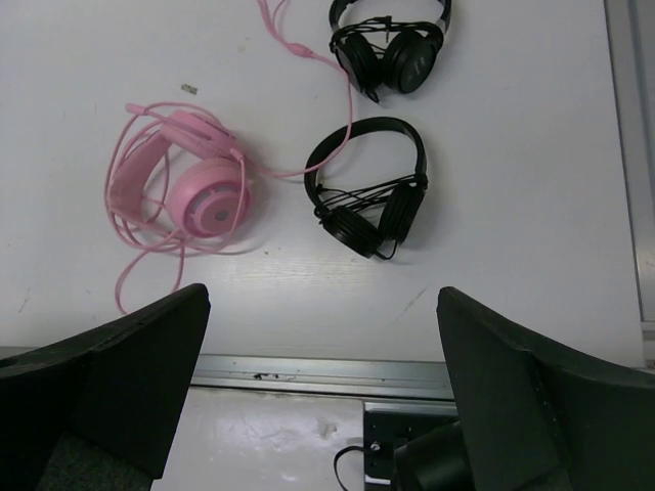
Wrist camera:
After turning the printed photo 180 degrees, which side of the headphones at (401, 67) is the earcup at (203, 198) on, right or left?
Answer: Right
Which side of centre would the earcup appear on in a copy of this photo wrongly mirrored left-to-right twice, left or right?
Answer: Left
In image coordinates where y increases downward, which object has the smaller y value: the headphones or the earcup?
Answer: The headphones
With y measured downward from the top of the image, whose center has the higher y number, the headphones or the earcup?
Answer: The earcup
